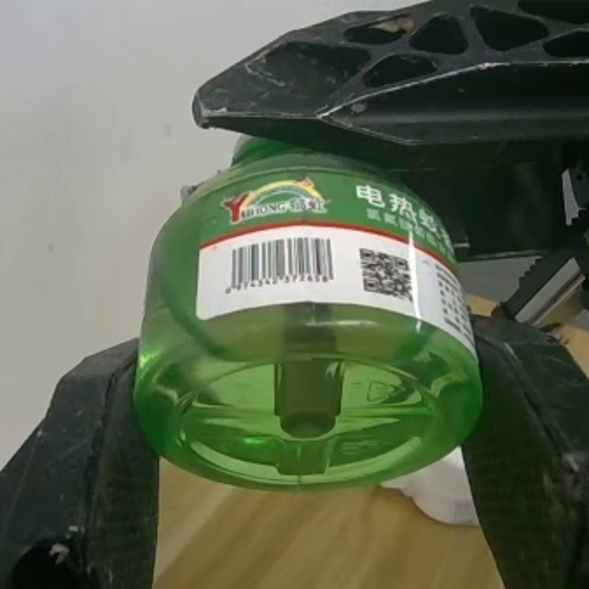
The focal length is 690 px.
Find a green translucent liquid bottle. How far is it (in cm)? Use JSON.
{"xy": [313, 346], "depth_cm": 7.5}
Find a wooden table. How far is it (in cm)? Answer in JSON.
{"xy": [332, 579], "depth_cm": 33.6}
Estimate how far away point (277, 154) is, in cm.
9.4
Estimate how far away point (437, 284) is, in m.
0.08
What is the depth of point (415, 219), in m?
0.09
